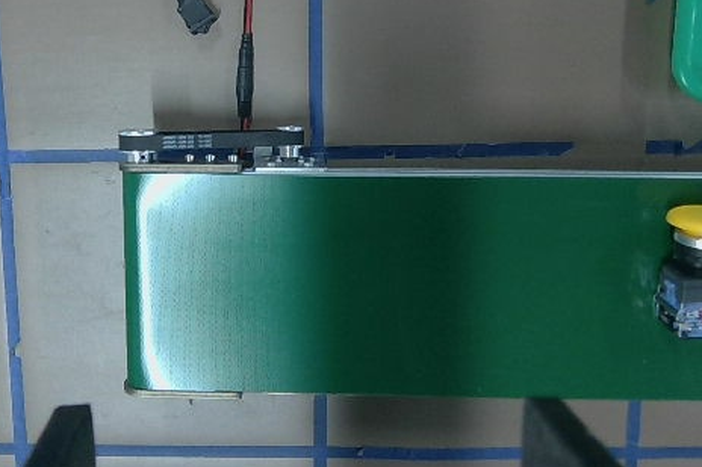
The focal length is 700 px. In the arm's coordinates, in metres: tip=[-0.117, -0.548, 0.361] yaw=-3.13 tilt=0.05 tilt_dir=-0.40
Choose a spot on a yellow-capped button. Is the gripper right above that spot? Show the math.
Yellow-capped button: pixel (699, 221)
Where the gripper would land: (289, 209)
Gap right in the picture ~ 0.254 m
Gap up in the picture ~ -0.008 m
Picture right, in the arm's axes = (cos(yaw), sin(yaw)) = (cos(-3.13), sin(-3.13)) = (-1.000, -0.012)
Picture up, in the arm's axes = (-sin(yaw), cos(yaw)) = (0.012, -1.000)
Move = gap right * picture right + gap up * picture up = 0.254 * (-1.000, -0.012) + (-0.008) * (0.012, -1.000) = (-0.254, 0.005) m
New position = tip + move = (-0.117, -0.548) + (-0.254, 0.005) = (-0.371, -0.543) m
Distance to move = sqrt((-0.254)**2 + 0.005**2) = 0.254 m
Lined up (within 0.02 m)? 0.254 >= 0.02, so no
